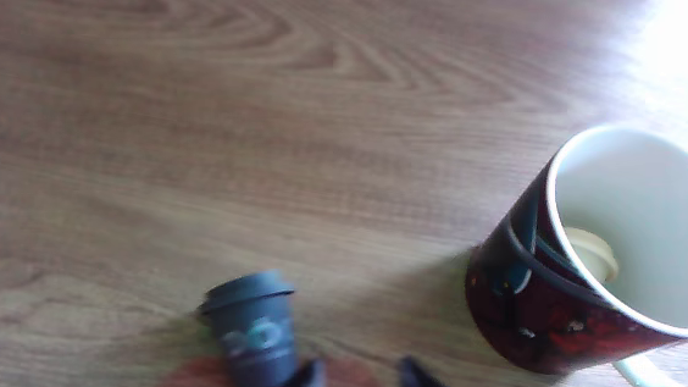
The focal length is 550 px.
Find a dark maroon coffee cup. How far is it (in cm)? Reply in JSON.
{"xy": [619, 184], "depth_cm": 23.2}
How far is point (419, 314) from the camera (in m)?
0.246
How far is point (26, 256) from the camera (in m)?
0.221
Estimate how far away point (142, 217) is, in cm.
23.9
